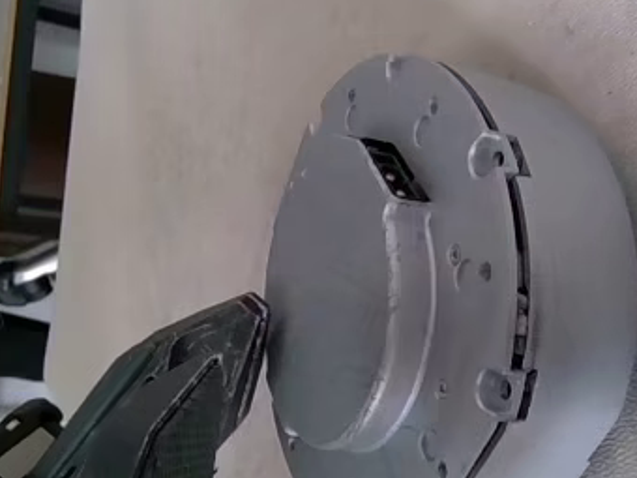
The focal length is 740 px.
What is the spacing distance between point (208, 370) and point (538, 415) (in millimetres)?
45

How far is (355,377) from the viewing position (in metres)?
0.116

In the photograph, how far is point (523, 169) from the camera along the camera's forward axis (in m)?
0.099

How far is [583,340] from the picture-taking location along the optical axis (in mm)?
101

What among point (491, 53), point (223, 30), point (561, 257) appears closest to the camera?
point (561, 257)

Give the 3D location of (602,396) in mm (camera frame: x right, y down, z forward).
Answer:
(41, 23, 104)

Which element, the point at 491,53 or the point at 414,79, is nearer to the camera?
the point at 414,79

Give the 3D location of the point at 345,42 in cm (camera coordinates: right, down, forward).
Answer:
(0.8, -5.6, 21.1)

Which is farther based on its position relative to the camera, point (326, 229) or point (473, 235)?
point (326, 229)

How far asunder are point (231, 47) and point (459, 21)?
0.145 meters

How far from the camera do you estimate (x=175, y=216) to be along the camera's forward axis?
331 millimetres

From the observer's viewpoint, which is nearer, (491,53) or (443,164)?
(443,164)

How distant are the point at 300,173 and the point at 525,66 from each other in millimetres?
48

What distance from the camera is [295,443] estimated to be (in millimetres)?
145

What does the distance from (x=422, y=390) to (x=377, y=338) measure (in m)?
0.010

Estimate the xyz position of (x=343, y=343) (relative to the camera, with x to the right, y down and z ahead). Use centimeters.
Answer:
(0.4, 1.7, 12.2)

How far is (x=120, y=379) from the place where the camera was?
0.164m

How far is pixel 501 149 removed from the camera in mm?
98

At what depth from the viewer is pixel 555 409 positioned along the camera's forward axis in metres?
0.100

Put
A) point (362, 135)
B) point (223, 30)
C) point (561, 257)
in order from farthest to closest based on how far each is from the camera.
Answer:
point (223, 30) > point (362, 135) > point (561, 257)

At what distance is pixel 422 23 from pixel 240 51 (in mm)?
119

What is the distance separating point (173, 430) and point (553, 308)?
5.2 centimetres

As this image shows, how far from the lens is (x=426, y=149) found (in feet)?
0.354
